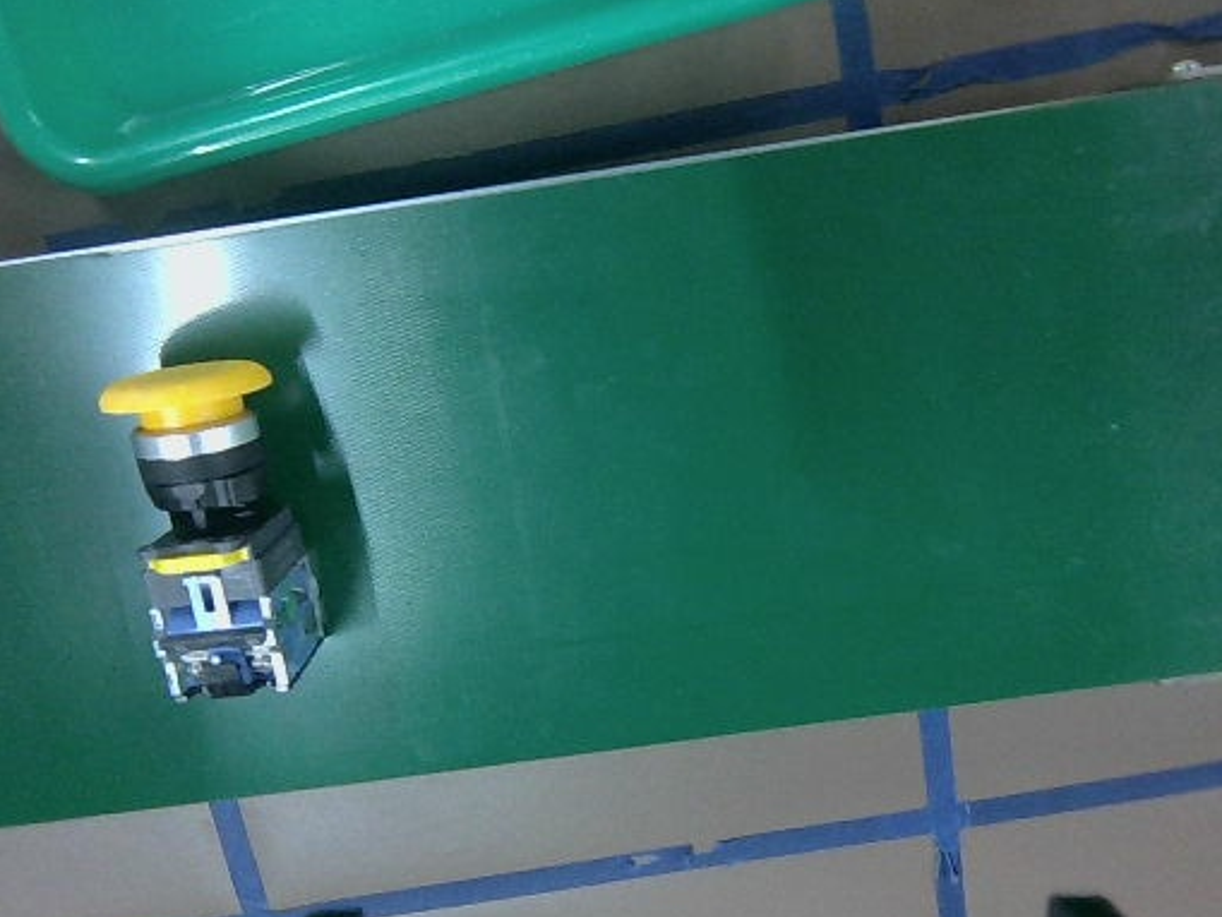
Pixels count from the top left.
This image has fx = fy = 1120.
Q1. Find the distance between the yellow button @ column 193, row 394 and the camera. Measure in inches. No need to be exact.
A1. It's roughly 10 in from the lens.

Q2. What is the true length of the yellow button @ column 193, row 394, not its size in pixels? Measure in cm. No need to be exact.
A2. Estimated 4 cm.

